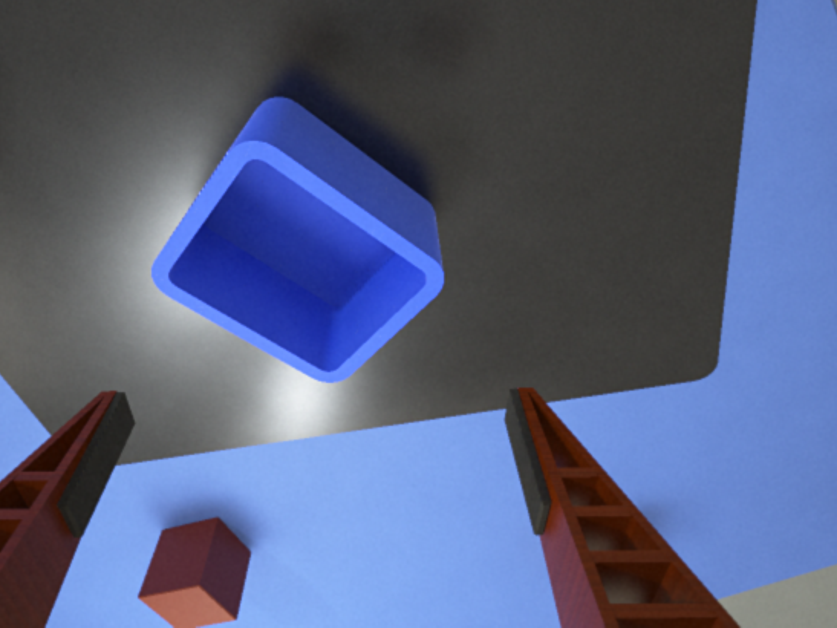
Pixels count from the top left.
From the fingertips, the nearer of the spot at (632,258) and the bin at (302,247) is the bin.
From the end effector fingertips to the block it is 35.9 centimetres.
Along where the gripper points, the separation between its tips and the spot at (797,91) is 16.1 centimetres.
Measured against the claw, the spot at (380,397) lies right.
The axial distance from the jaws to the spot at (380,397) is 16.9 centimetres.
